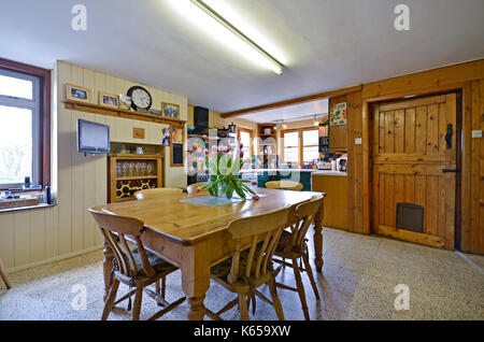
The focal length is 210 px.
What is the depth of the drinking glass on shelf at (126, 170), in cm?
324.6
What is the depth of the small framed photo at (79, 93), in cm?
262.5
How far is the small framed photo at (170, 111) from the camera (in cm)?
367.2
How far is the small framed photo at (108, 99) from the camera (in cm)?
292.0
